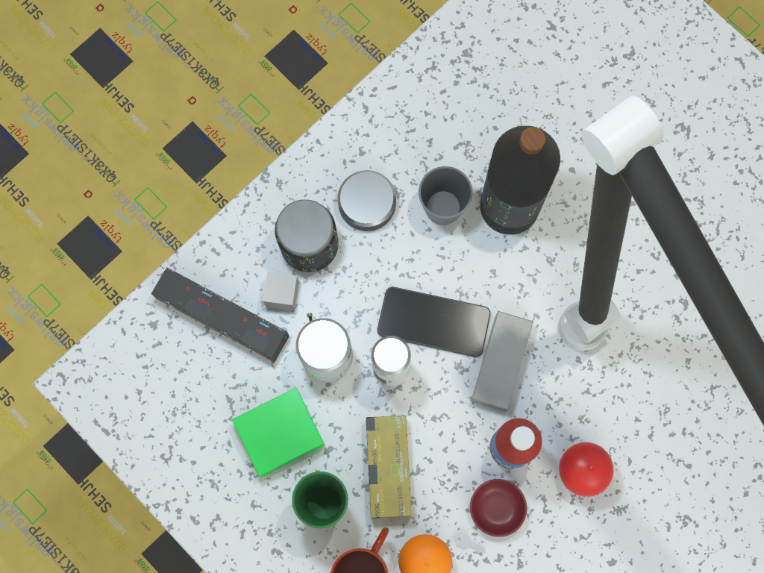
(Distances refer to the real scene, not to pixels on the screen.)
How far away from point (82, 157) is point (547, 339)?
122.2cm

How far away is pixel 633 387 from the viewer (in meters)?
1.765

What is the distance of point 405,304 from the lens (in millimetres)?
1784

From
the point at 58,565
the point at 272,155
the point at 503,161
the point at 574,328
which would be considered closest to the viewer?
the point at 503,161

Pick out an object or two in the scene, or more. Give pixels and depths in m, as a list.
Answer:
- mug (362, 559): 1.716 m
- box (278, 432): 1.722 m

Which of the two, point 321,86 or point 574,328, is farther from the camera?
point 321,86

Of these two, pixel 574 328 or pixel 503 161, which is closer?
pixel 503 161

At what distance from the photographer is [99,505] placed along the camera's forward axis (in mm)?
2431

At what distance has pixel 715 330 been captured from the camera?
119.6 centimetres

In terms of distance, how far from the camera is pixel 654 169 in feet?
3.792

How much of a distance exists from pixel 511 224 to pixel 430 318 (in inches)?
7.02

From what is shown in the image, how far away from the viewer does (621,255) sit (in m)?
1.804

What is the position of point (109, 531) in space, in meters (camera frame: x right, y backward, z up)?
(-0.534, -2.421, -0.480)

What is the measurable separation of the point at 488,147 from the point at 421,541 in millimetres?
586

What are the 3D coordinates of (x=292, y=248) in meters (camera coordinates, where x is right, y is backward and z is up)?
(-0.124, -1.702, 0.053)

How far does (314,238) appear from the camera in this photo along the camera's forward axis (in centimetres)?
170.4

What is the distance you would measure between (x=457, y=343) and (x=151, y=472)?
472 mm

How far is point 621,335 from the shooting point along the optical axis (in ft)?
5.840
